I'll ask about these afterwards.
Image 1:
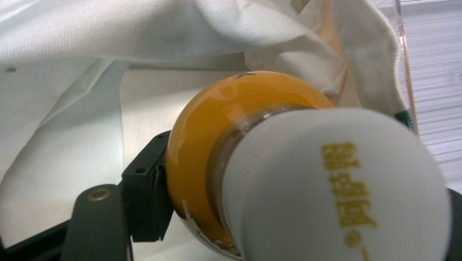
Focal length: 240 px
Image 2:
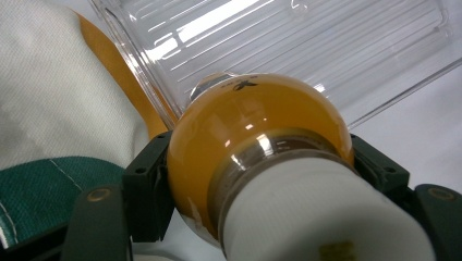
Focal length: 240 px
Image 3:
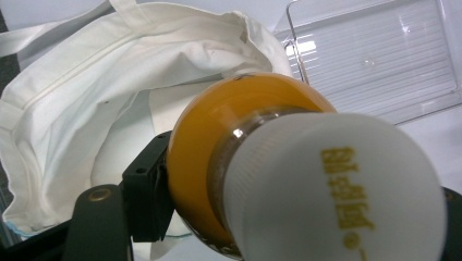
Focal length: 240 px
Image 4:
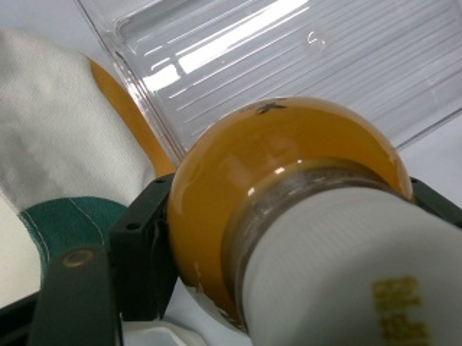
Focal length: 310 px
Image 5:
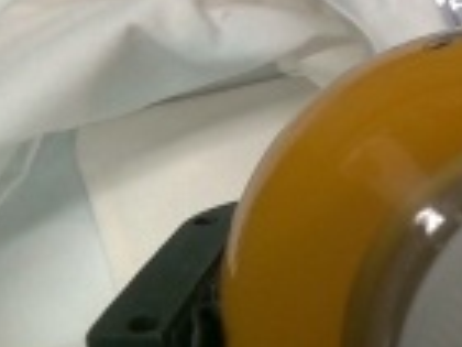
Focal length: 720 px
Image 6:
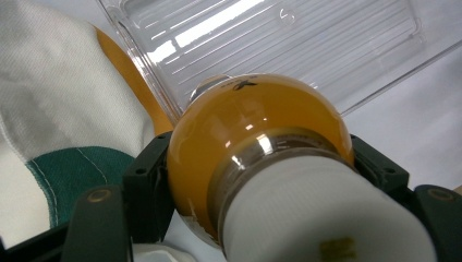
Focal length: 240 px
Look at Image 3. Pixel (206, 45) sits 22.7 centimetres from the camera.
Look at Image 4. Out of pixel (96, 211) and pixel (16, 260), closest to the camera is pixel (96, 211).
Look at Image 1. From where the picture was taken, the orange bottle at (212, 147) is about 8.2 centimetres away.
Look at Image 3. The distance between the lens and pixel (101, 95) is 20.5 centimetres.
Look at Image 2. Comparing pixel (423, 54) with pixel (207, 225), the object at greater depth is pixel (423, 54).
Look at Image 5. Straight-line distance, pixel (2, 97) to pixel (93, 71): 2.9 centimetres.
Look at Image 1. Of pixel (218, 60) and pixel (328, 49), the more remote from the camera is pixel (218, 60).
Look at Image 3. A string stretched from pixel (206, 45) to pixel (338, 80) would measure 19.7 centimetres.
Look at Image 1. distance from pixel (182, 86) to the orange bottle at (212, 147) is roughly 11.6 centimetres
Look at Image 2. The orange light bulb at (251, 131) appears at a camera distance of 6.7 centimetres.
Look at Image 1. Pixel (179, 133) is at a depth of 8.7 centimetres.
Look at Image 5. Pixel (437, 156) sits 7.9 centimetres from the camera.
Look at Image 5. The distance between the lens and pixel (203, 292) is 9.8 centimetres.
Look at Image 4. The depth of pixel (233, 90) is 22.9 centimetres.
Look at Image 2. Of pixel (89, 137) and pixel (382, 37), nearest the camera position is pixel (89, 137).
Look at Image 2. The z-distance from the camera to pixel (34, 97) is 9.5 centimetres.
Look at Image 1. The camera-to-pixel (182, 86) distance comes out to 18.6 centimetres.
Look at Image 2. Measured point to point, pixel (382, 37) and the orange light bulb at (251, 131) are 20.8 centimetres apart.
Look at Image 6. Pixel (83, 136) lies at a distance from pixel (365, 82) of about 24.8 centimetres.
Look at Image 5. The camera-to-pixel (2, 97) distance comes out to 25.5 centimetres.
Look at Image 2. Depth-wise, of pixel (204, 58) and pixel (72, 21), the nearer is pixel (72, 21).
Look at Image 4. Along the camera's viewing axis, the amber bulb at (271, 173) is 7.6 centimetres out.
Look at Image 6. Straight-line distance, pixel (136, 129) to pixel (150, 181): 7.0 centimetres.
